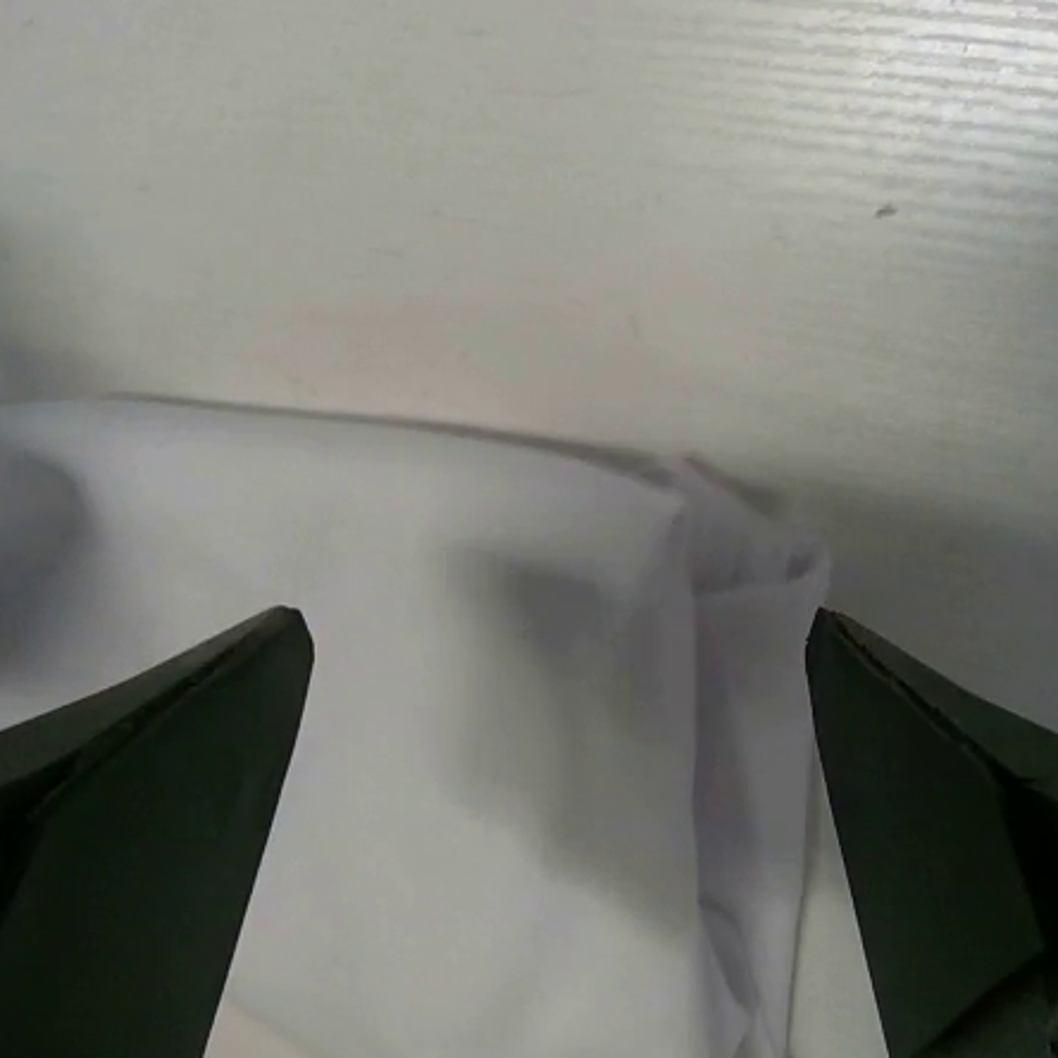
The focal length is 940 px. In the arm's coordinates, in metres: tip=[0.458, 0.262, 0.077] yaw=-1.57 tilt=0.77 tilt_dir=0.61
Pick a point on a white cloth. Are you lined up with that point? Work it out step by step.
White cloth: at (530, 882)
Spot straight below the gripper: (696, 543)
Offset right in the image ≈ -0.046 m
Offset up in the image ≈ -0.104 m
Image right, in the arm's axes = (cos(yaw), sin(yaw)) = (cos(-1.57), sin(-1.57)) = (0.001, -1.000)
Image up, in the arm's axes = (-sin(yaw), cos(yaw)) = (1.000, 0.001)
Move = offset right × image right + offset up × image up = -0.046 × (0.001, -1.000) + (-0.104) × (1.000, 0.001) = (-0.104, 0.046) m
Goal = tip + move = (0.458, 0.262) + (-0.104, 0.046) = (0.354, 0.308) m
Distance to move = √((-0.104)² + 0.046²) = 0.114 m
Lined up (within 0.02 m)? 0.114 ≥ 0.02, so no
